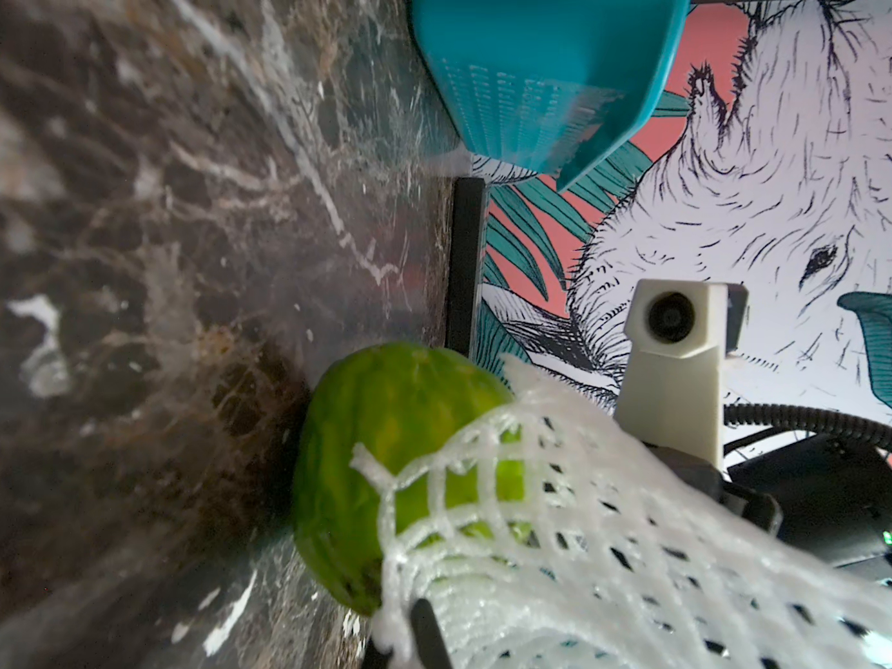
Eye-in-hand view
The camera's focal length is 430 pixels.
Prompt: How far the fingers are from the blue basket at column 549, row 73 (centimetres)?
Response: 20.9 centimeters

